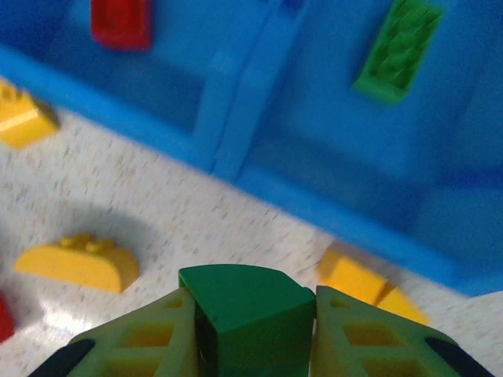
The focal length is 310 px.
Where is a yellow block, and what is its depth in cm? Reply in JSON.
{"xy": [82, 261], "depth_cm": 18.0}
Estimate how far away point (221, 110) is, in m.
0.118
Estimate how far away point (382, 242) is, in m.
0.162
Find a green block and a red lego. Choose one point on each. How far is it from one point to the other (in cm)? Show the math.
Green block: pixel (404, 38), depth ≈ 19.7 cm
Red lego: pixel (121, 23), depth ≈ 18.9 cm
Offset across the image ≈ 18.0 cm
Depth offset = 19.7 - 18.9 = 0.8 cm
Straight-line distance = √(offset across the image² + depth offset²) = √(18.0² + 0.8²) = 18.0 cm
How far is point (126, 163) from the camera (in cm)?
21.0
